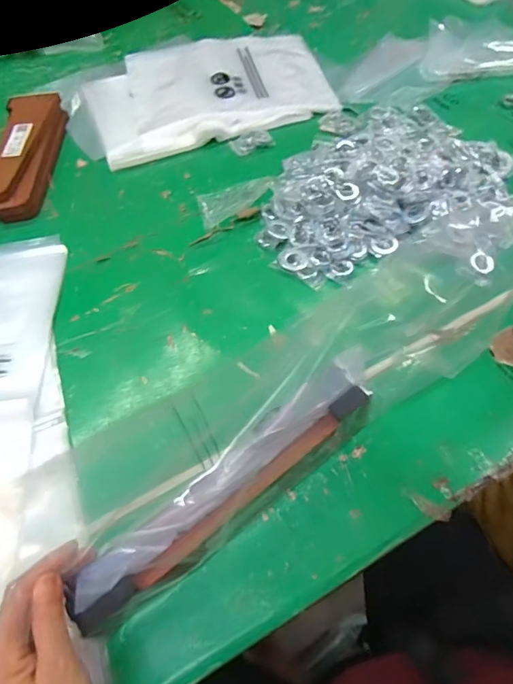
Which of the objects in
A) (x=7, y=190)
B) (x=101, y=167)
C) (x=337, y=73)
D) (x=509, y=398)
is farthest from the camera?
(x=337, y=73)

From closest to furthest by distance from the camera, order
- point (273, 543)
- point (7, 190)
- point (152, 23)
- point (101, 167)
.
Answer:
point (273, 543)
point (7, 190)
point (101, 167)
point (152, 23)

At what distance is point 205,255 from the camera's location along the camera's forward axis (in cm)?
60.8

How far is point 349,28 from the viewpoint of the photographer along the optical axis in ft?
2.892

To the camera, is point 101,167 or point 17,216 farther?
point 101,167

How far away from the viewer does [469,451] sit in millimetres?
462

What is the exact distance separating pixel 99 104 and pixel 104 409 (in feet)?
1.830

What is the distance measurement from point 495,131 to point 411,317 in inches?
16.35

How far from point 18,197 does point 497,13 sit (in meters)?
0.906

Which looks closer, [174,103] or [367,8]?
[174,103]

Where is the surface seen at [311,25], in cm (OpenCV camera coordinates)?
(10.8, -61.7, 89.7)

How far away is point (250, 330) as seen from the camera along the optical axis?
1.788ft

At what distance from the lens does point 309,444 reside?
411mm

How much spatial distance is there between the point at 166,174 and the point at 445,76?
500 mm

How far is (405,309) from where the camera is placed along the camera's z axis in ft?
1.805

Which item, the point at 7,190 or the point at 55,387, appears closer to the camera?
the point at 55,387

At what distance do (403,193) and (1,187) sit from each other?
54.0 cm

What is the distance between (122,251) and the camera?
621 mm

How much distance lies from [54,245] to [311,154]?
0.388 meters

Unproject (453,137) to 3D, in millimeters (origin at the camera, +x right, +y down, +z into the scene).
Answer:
(288, -299, 674)

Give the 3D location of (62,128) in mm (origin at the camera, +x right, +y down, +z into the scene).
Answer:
(-315, -347, 747)

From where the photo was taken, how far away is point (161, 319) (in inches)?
22.17

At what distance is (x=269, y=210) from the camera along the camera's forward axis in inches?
24.54
